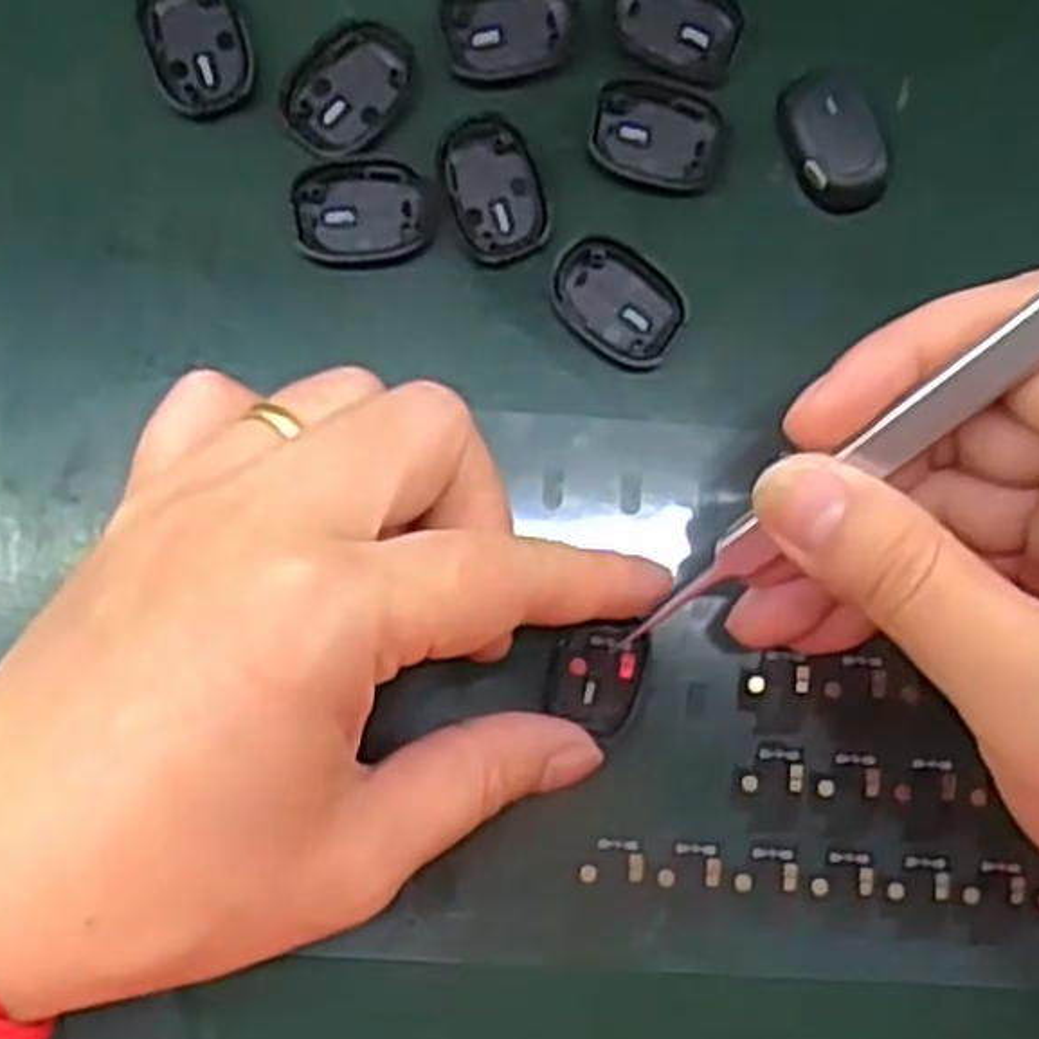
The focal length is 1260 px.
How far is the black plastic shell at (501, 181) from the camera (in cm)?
25.1
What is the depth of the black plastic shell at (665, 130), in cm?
25.4
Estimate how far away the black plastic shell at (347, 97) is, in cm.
24.9
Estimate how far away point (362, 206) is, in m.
0.25
